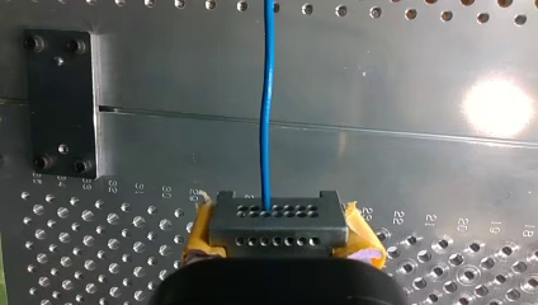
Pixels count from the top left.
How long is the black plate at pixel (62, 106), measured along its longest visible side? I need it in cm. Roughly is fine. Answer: ~10 cm
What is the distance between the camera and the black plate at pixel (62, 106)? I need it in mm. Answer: ~263 mm
